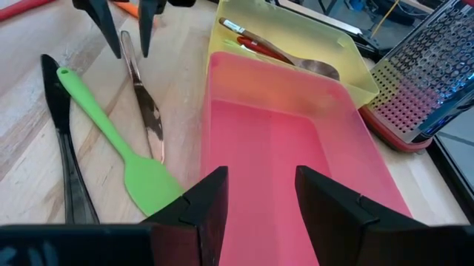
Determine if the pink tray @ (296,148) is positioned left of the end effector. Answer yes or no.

No.

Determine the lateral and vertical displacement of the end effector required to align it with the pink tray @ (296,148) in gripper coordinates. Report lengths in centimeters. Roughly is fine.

Right by 7 centimeters; down by 7 centimeters.

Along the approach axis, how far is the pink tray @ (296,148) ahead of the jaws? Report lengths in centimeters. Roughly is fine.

20 centimeters.

